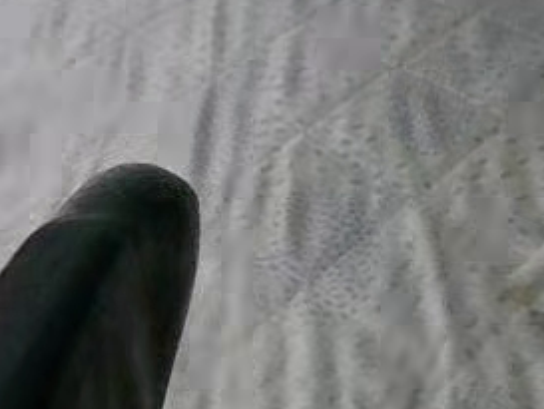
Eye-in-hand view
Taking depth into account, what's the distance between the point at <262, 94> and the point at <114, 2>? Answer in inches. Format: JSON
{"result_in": 7.5}
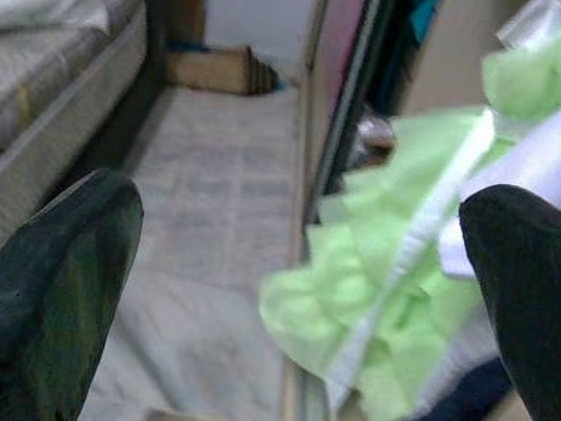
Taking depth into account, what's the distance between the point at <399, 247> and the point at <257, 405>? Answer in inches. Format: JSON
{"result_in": 17.5}
